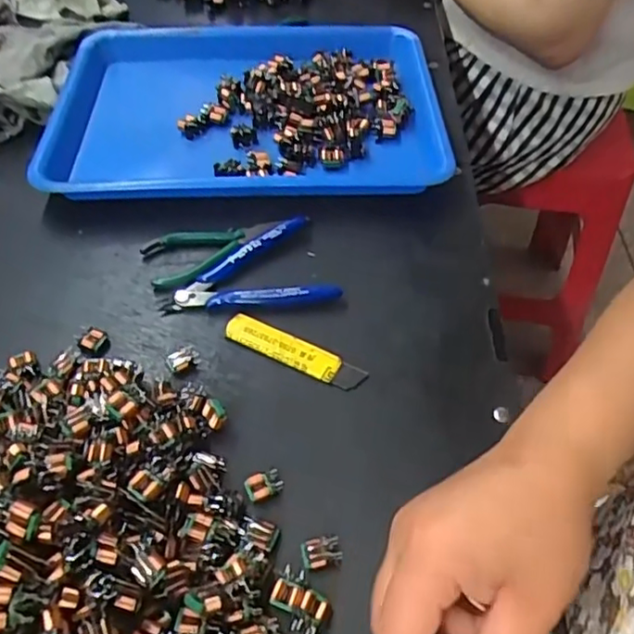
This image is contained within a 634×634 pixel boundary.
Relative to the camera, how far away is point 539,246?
135.7 cm

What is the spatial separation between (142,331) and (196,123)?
0.213 metres

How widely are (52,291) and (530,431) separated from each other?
32.8 cm

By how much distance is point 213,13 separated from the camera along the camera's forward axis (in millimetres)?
688

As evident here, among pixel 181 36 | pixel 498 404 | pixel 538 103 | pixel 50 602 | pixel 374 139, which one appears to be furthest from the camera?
pixel 538 103

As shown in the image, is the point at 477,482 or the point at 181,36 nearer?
the point at 477,482

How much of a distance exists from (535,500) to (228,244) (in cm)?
28.9

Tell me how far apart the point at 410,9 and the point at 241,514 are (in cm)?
63.3

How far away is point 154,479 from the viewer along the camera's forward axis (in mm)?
307

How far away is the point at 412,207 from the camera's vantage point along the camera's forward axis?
0.491m

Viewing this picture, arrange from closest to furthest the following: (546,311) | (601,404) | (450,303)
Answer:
(601,404)
(450,303)
(546,311)

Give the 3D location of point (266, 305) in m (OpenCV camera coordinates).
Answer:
(-0.034, -0.008, 0.421)

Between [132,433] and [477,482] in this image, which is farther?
[132,433]

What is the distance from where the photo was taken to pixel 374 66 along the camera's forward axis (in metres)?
0.580

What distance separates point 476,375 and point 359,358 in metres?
0.076

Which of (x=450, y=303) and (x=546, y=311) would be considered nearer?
(x=450, y=303)

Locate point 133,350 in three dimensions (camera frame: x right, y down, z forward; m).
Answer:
(-0.121, 0.022, 0.409)

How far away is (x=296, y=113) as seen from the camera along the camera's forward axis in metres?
0.528

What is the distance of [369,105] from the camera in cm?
54.5

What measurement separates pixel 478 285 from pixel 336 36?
0.305 m

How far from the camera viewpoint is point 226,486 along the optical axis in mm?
346

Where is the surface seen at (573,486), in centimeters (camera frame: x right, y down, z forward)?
(10.7, 7.0, 25.7)

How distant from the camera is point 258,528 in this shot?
326 mm
